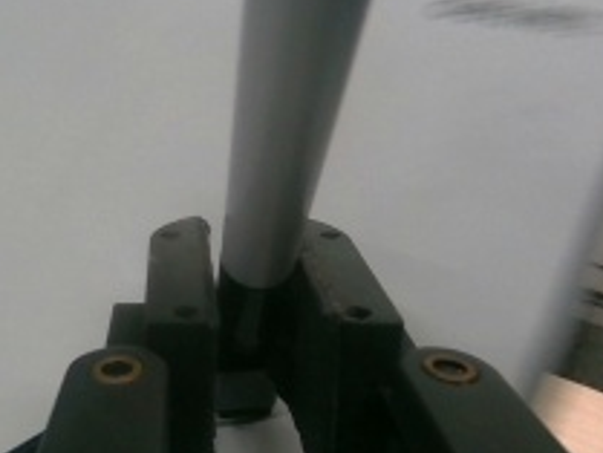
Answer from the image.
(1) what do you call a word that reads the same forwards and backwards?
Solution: It's called a palindrome.
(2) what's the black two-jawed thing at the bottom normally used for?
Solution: It's a gripper, used for grasping and holding objects.
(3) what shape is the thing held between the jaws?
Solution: It's a long, straight cylinder, like a rod.
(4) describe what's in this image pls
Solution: A black gripper holds a grey, marker-like rod in front of a pale surface with a blurry dark mark at the top right.
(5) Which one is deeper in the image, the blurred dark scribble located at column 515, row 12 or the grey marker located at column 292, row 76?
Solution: blurred dark scribble
